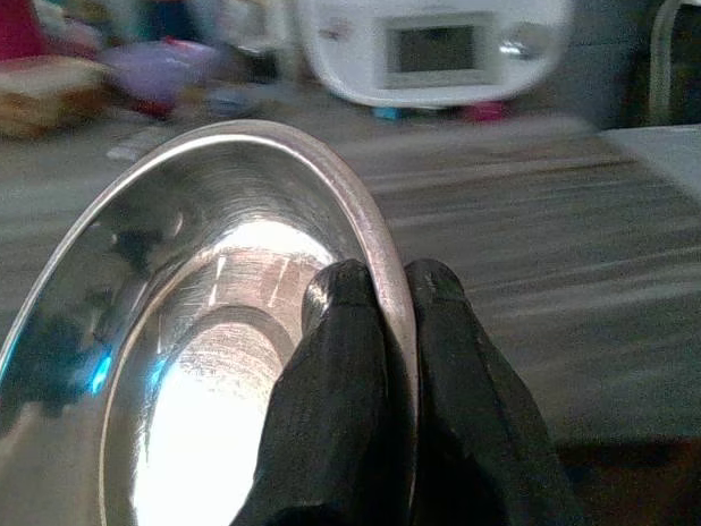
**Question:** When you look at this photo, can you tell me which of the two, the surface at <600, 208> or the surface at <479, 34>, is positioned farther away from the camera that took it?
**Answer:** It would be the surface at <479, 34>.

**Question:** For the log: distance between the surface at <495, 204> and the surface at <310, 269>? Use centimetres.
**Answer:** roughly 22cm

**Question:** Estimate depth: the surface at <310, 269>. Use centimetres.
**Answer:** Looks like 14cm.

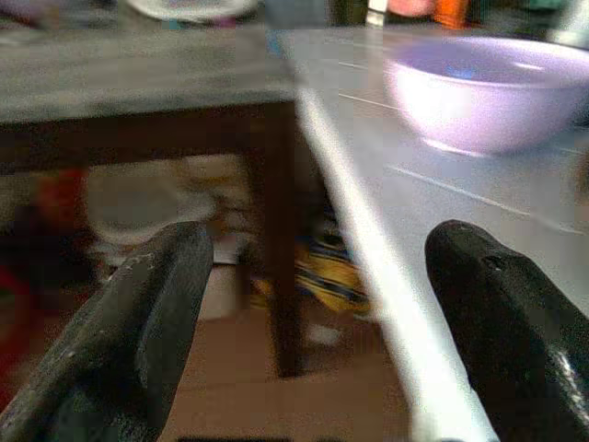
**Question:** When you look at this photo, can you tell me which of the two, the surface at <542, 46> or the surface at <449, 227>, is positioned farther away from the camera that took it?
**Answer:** It would be the surface at <542, 46>.

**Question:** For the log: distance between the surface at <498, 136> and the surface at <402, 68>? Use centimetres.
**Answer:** roughly 8cm

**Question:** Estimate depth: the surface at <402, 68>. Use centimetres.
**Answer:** Looks like 25cm.

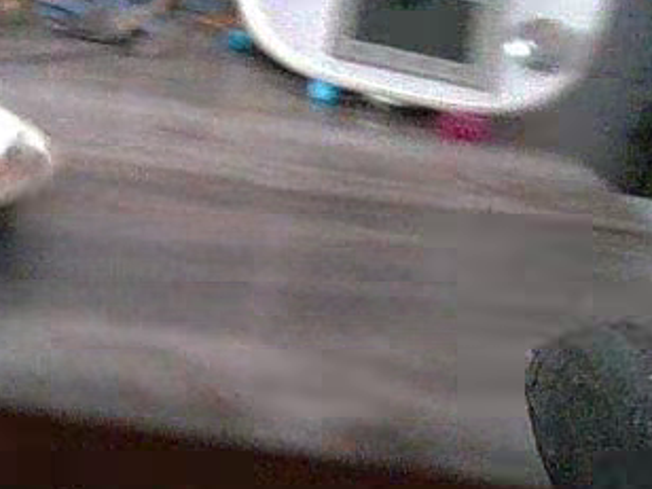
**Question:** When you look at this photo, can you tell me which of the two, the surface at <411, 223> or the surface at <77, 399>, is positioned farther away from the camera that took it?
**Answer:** It would be the surface at <411, 223>.

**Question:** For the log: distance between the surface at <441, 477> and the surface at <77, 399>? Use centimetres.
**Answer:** roughly 12cm

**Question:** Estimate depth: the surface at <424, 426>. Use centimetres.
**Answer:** Looks like 28cm.

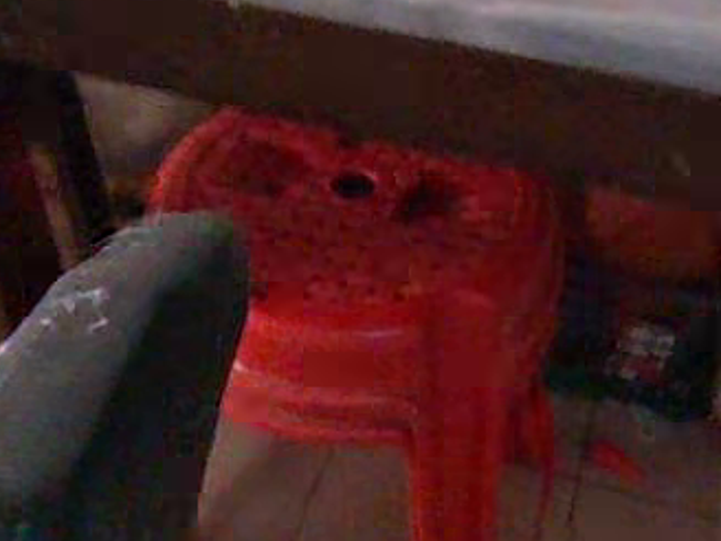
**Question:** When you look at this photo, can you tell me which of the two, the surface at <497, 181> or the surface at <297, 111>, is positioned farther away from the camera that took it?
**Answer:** It would be the surface at <497, 181>.

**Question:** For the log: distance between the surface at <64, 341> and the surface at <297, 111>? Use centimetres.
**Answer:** roughly 33cm

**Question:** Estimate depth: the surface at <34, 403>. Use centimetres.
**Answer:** Looks like 7cm.

